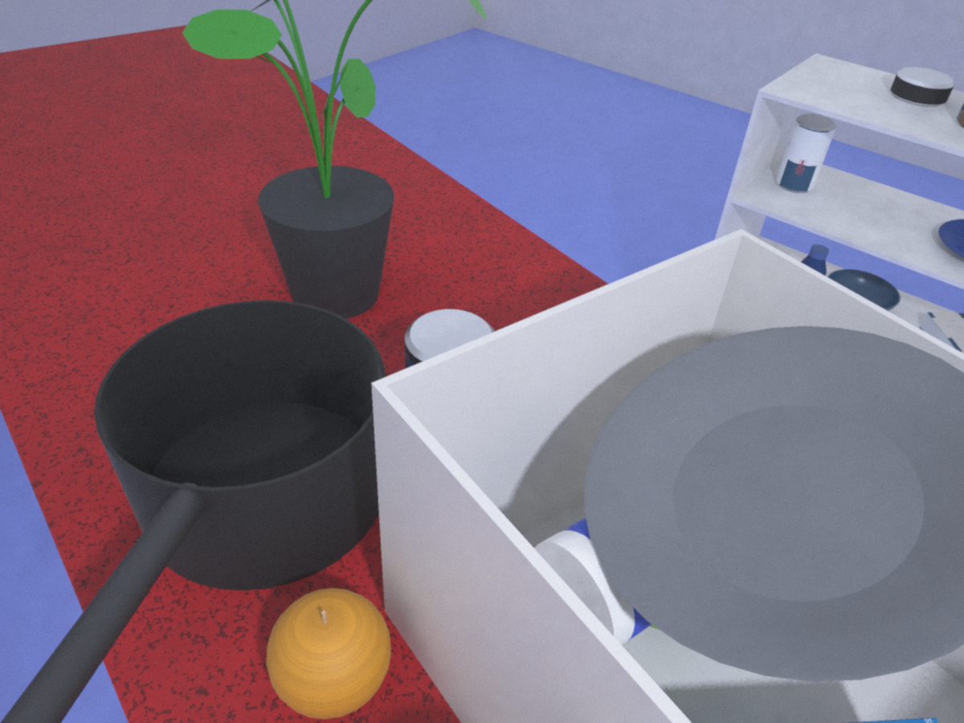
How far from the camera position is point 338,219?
2.325 feet

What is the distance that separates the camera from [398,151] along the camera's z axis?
1.094 meters

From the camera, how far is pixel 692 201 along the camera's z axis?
2.894m

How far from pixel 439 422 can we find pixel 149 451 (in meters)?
0.298

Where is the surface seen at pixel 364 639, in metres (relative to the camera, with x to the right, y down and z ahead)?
(-0.071, 0.166, 0.449)

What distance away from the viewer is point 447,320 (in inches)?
24.21

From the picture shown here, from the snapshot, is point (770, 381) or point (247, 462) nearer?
point (770, 381)

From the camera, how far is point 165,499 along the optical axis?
1.564ft

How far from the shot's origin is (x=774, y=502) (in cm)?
39.9

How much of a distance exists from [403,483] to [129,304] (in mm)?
517

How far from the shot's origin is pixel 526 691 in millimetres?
367

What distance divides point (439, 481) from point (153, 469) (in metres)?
0.355

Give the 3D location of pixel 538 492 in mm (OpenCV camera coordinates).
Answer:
(42, 98, 561)

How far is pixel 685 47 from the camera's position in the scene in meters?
3.643

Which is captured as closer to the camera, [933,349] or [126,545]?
[933,349]

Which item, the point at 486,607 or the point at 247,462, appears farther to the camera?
the point at 247,462

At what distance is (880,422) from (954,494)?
0.056m
